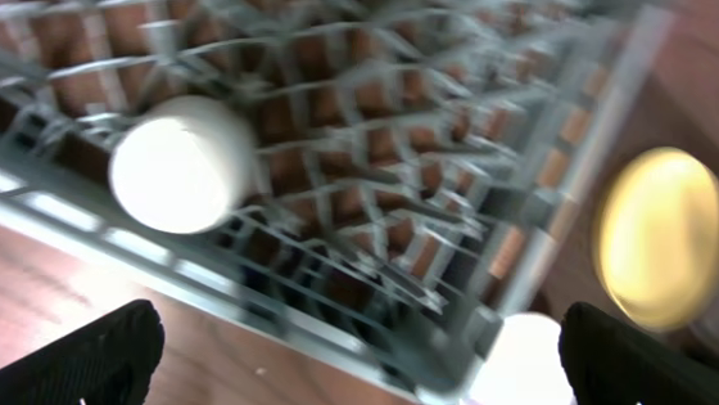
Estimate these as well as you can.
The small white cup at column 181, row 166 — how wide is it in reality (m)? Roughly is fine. 0.06 metres wide.
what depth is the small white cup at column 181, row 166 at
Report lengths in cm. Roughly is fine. 20 centimetres, roughly.
